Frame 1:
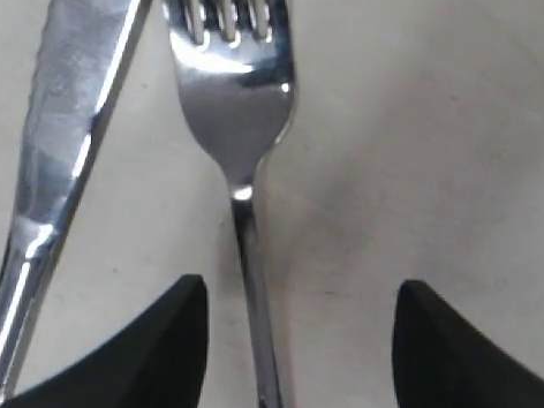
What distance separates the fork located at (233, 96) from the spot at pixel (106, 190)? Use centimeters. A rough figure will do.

4

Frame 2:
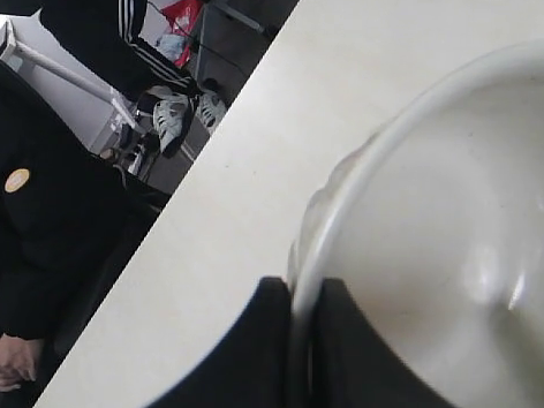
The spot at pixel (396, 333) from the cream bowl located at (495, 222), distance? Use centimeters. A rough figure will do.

4

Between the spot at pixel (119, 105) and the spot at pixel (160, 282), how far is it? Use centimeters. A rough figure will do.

241

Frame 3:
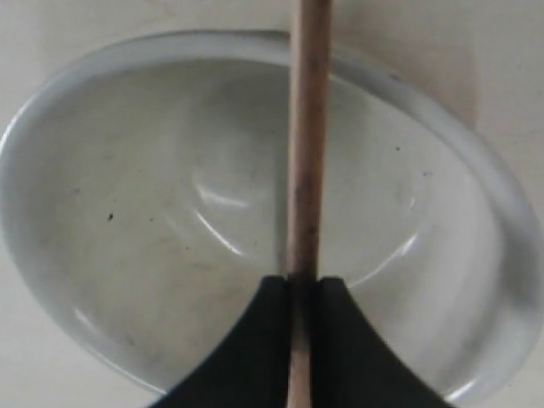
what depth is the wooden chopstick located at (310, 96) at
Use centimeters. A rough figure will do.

10

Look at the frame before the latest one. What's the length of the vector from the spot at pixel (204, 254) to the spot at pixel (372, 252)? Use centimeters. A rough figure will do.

41

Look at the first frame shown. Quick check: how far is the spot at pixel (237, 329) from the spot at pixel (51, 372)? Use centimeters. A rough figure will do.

5

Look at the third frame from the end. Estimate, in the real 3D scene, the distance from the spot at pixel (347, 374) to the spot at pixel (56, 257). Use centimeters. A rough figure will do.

8

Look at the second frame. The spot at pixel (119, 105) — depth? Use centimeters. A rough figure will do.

284

